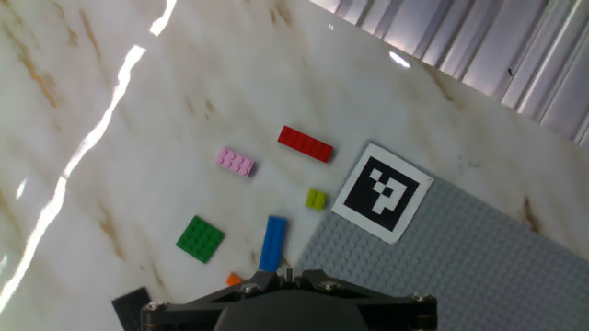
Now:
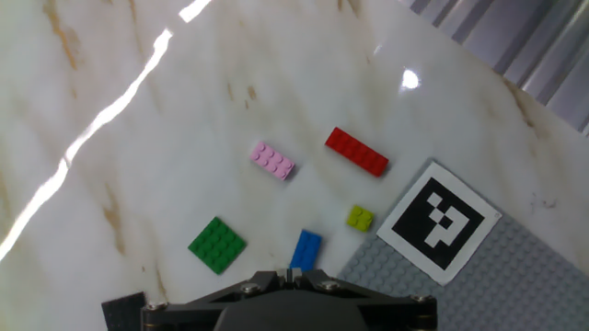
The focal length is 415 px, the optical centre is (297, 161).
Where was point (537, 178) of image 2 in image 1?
[461, 144]
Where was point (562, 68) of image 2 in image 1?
[472, 46]
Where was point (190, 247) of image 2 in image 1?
[177, 244]
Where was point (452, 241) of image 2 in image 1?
[395, 206]
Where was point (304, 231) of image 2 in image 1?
[270, 216]
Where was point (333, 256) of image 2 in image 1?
[298, 233]
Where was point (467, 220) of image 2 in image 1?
[405, 187]
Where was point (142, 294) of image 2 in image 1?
[144, 289]
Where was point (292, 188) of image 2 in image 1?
[256, 183]
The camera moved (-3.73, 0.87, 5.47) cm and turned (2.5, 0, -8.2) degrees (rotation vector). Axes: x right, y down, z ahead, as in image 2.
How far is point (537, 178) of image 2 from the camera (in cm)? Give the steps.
Same point in image 1: (461, 144)
Lens distortion: small
With the camera's turn undone = (461, 144) rotated by (-2.5, 0, 8.2) degrees = (461, 186)
Disparity in x = 461 − 537 = -76 px
Pixels from centre = 461 − 297 = 164 px
Depth = (focal length × move right − pixels from centre × move ahead) ÷ disparity = (415 × (-3.73) − 164 × 5.47) ÷ (-76) = (-1547.95 − 897.08) ÷ (-76) = -2445.03 ÷ (-76) = 32.2 cm
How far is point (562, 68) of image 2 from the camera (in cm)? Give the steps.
Same point in image 1: (472, 46)
Lens distortion: small
With the camera's turn undone = (472, 46) rotated by (-2.5, 0, 8.2) degrees = (483, 91)
Disparity in x = 483 − 562 = -79 px
Pixels from centre = 483 − 297 = 186 px
Depth = (focal length × move right − pixels from centre × move ahead) ÷ disparity = (415 × (-3.73) − 186 × 5.47) ÷ (-79) = (-1547.95 − 1017.42) ÷ (-79) = -2565.37 ÷ (-79) = 32.5 cm
